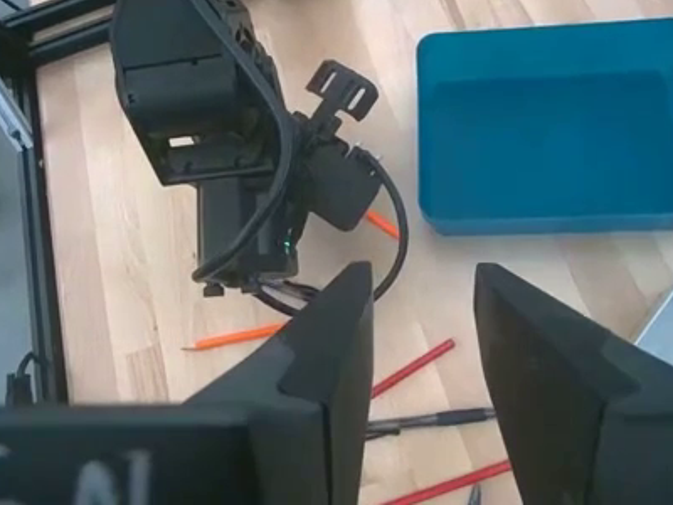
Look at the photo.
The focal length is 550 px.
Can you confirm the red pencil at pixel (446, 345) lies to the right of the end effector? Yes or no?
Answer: yes
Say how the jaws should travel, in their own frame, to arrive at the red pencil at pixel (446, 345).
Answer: 4.6 centimeters right, then 23.0 centimeters down, then 30.7 centimeters forward
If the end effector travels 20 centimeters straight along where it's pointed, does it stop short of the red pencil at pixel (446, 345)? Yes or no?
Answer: yes
